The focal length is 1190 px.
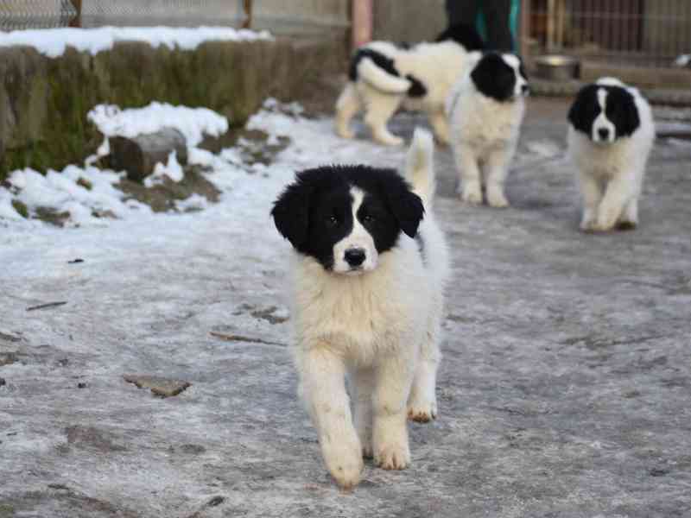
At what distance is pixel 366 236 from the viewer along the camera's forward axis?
3106mm

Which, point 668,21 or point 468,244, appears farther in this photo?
point 668,21

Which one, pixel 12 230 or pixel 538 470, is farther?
pixel 12 230

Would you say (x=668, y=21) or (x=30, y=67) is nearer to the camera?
(x=30, y=67)

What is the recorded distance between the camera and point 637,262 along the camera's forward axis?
626 centimetres

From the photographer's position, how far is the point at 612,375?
14.0 ft

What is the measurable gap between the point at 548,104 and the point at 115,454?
31.9 ft

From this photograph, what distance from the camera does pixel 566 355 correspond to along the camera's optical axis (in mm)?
4576

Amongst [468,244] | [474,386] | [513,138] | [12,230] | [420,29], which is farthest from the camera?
[420,29]

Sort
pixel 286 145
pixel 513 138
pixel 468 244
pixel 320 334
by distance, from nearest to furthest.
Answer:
pixel 320 334 < pixel 468 244 < pixel 513 138 < pixel 286 145

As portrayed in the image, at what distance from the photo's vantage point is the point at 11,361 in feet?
12.7

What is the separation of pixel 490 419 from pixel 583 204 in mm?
3792

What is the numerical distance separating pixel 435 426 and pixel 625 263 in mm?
2903

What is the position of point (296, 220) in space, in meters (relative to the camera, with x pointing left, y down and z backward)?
(0.13, -0.10, -3.18)

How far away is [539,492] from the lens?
10.1 feet

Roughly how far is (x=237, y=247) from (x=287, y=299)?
2586 mm

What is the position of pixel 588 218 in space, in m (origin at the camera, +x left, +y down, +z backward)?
(-1.46, -0.24, -7.18)

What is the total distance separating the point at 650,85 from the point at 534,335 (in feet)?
28.8

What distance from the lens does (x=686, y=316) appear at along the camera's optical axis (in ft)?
16.5

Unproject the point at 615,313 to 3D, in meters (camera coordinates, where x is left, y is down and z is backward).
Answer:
(-1.17, 0.24, -5.19)

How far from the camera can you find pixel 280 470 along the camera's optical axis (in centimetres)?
318

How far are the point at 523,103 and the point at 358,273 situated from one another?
5214 mm

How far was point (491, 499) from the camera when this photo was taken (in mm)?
3026
